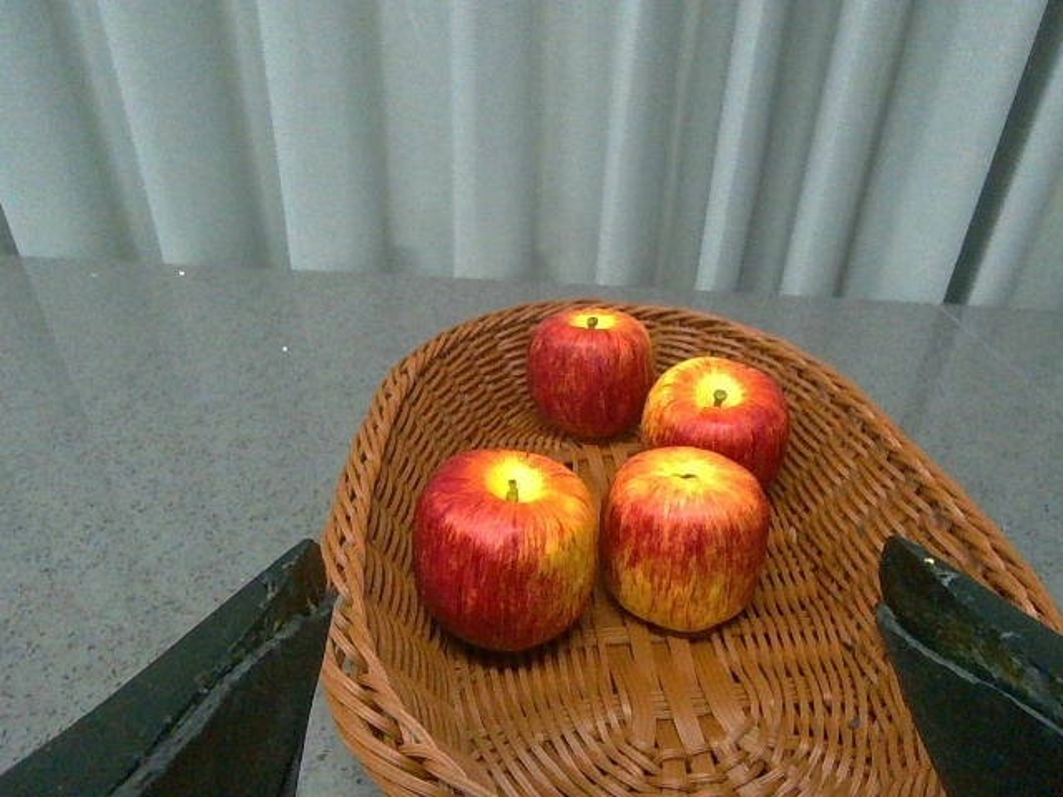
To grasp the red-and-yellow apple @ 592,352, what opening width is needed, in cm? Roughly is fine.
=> 7 centimetres
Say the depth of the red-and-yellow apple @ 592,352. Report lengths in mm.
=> 341 millimetres
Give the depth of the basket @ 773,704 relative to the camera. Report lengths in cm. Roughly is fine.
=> 24 centimetres
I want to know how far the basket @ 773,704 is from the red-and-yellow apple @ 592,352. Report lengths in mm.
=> 180 millimetres
